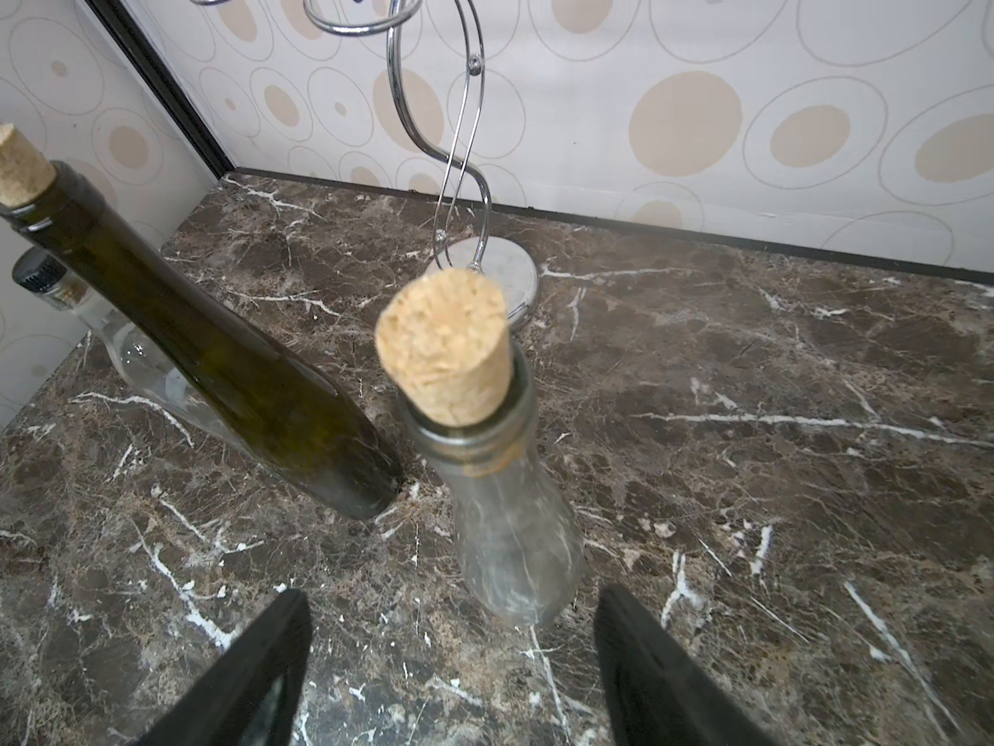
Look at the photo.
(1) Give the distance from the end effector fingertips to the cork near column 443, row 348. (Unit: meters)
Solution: 0.062 m.
